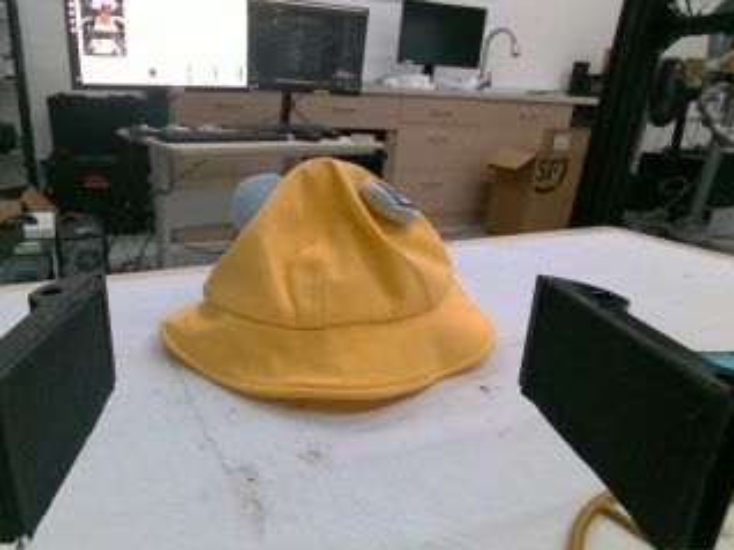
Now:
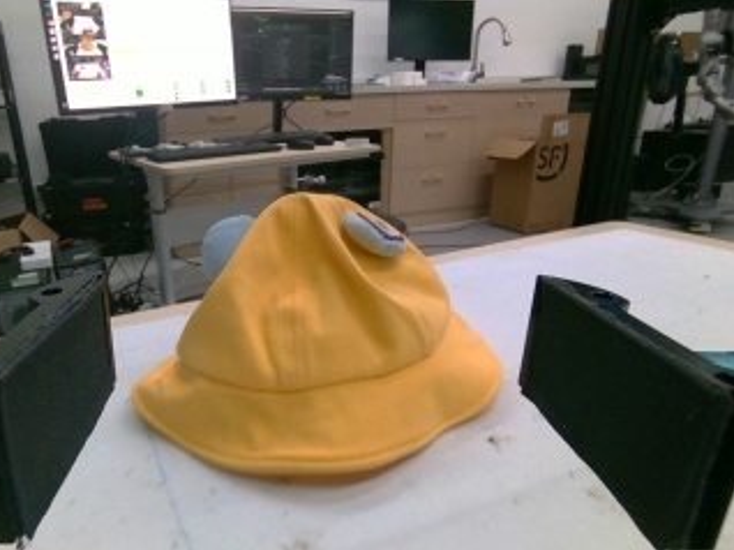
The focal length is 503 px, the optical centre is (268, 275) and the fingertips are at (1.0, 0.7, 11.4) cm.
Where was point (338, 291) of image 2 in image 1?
[355, 246]
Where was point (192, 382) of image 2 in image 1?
[217, 318]
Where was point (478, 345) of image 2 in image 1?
[475, 310]
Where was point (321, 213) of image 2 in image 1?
[344, 177]
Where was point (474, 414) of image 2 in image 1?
[469, 366]
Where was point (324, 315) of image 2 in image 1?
[341, 265]
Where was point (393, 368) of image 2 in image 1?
[400, 316]
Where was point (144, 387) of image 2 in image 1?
[170, 321]
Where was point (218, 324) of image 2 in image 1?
[245, 266]
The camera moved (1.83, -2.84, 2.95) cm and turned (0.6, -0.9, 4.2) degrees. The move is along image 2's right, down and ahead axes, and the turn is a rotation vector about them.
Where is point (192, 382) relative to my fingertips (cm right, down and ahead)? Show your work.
Match in image 1: (217, 318)
Lens distortion: small
With the camera's turn undone = (217, 318) rotated by (-0.6, 0.9, -4.2) degrees = (228, 327)
Parallax in y = 327 - 382 = -55 px
Pixels from centre = 327 - 275 = 52 px
Depth = (focal length * move down - pixels from centre * move ahead) / parallax = (503 * (-2.84) - 52 * 2.95) / (-55) = (-1428.52 - 153.4) / (-55) = -1581.92 / (-55) = 28.8 cm
Right of the camera = (x - centre x) * depth / focal length = (192 - 268) * 28.8 / 503 = -4.4 cm
Down from the camera = (y - centre y) * depth / focal length = (382 - 275) * 28.8 / 503 = 6.1 cm
From the fingertips = (right, down, depth) - fingertips = (-4.4, 6.1, 28.8) - (1.0, 0.7, 11.4) = (-5.4, 5.4, 17.4) cm
If I closed now, would that point be between the fingertips? no
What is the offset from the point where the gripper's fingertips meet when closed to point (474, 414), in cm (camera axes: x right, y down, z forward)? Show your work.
Match in image 1: (469, 366)
Lens distortion: small
With the camera's turn undone = (469, 366) rotated by (-0.6, 0.9, -4.2) degrees = (485, 357)
Parallax in y = 357 - 414 = -57 px
Pixels from centre = 357 - 275 = 82 px
Depth = (focal length * move down - pixels from centre * move ahead) / parallax = (503 * (-2.84) - 82 * 2.95) / (-57) = (-1428.52 - 241.9) / (-57) = -1670.42 / (-57) = 29.3 cm
Right of the camera = (x - centre x) * depth / focal length = (474 - 268) * 29.3 / 503 = 12.0 cm
Down from the camera = (y - centre y) * depth / focal length = (414 - 275) * 29.3 / 503 = 8.1 cm
From the fingertips = (right, down, depth) - fingertips = (12.0, 8.1, 29.3) - (1.0, 0.7, 11.4) = (11.0, 7.4, 17.9) cm
If I closed now, would that point be between the fingertips? no
